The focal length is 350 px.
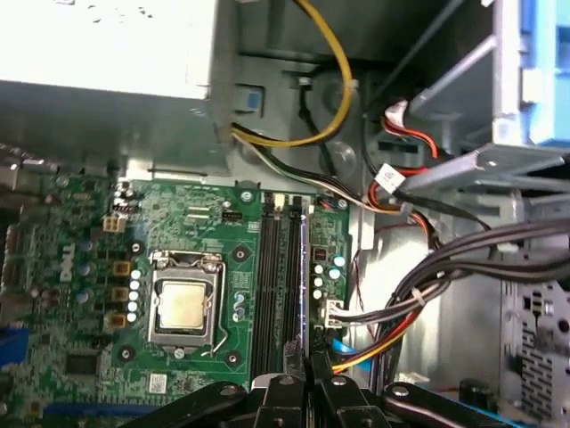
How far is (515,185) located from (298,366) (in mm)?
154

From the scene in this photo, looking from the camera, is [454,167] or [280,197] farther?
[280,197]

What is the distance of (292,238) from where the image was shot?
26.0 centimetres

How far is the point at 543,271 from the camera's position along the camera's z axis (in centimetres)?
17.5

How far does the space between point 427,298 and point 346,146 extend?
13.3cm

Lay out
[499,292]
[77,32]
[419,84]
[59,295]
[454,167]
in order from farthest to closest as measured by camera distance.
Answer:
[499,292] > [59,295] > [419,84] > [454,167] > [77,32]

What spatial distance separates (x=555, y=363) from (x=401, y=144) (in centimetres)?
19.6

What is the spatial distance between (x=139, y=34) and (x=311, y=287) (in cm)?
18.9

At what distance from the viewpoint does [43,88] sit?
123mm

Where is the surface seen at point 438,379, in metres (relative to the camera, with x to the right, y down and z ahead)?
(0.128, 0.132, 0.289)

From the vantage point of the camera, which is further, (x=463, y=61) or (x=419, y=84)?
(x=419, y=84)

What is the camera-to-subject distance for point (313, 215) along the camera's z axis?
26.7 centimetres

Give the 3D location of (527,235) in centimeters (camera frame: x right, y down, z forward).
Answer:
(13.1, 0.9, 18.7)

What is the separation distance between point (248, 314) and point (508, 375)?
0.734ft

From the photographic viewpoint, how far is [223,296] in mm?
257

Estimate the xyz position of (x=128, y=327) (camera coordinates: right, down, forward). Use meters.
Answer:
(-0.110, 0.077, 0.249)

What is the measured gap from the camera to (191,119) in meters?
0.146

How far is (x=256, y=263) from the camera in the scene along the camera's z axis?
10.24 inches

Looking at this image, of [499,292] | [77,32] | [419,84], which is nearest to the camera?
[77,32]

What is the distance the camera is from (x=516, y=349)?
28.8 cm

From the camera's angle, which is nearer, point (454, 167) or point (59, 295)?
point (454, 167)

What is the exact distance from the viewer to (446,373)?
0.290 m

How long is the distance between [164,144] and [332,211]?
0.439 ft
